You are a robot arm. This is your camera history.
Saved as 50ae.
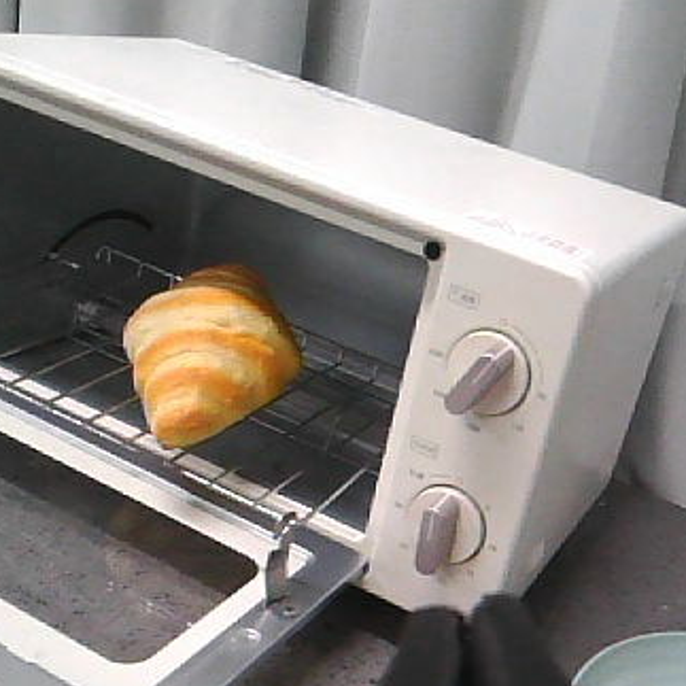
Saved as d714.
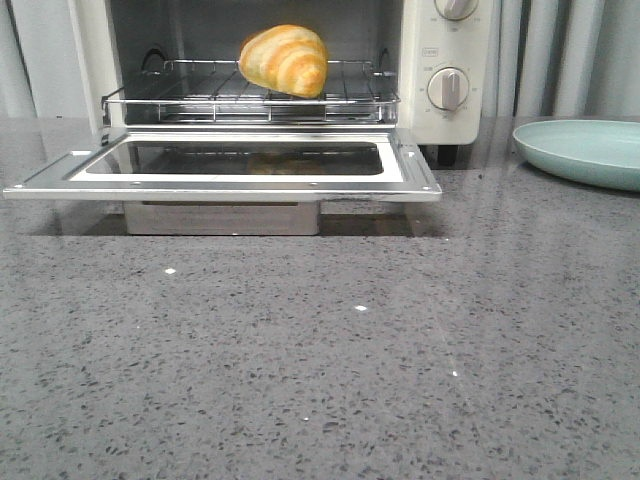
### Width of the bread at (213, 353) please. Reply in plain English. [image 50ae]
Looks like 3.1 inches.

